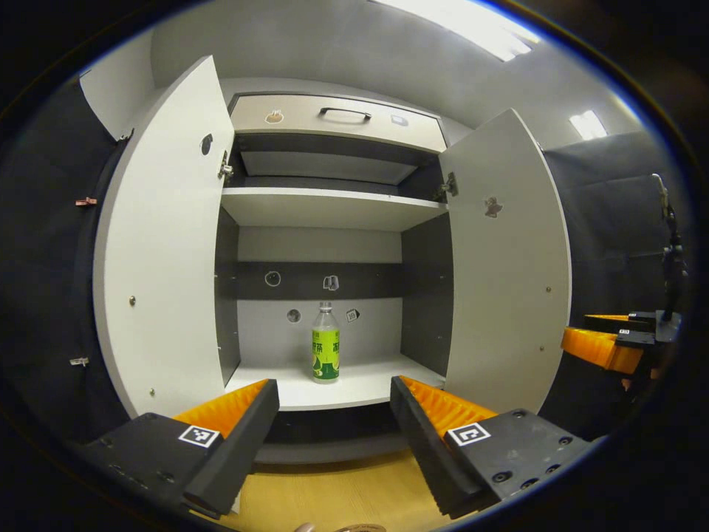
depth at the spot at pixel (233, 179): 45.1cm
bottle (x, y): (326, 343)
which farther the open cabinet at (334, 207) vs the spot at pixel (218, 394): The open cabinet at (334, 207)
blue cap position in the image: No blue cap visible
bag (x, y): Not visible
